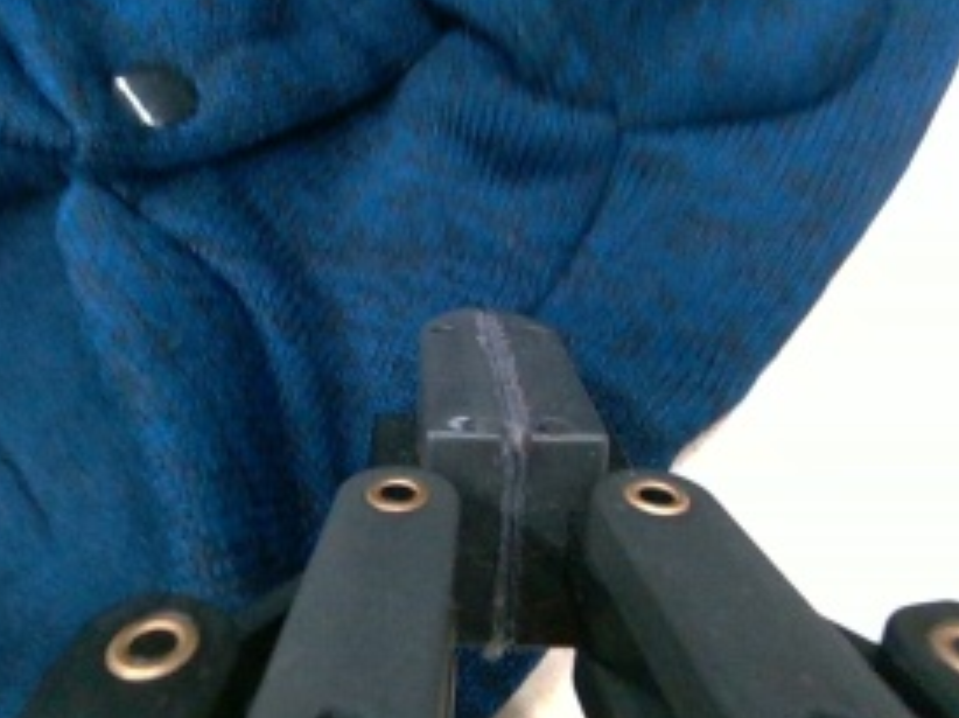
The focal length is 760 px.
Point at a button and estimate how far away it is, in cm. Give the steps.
Pixel: (152, 92)
Endpoints: (125, 102), (195, 93)
Span in the image = sqrt((195 - 125)**2 + (102 - 93)**2) = 71 px
True span ~ 1.4 cm
Depth = focal length * true span / span in the image = 760 * 1.4 / 71 = 15.0 cm
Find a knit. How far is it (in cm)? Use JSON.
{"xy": [12, 422], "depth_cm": 13.2}
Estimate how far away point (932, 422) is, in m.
0.119
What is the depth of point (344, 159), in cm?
16.0
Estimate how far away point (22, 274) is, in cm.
15.8
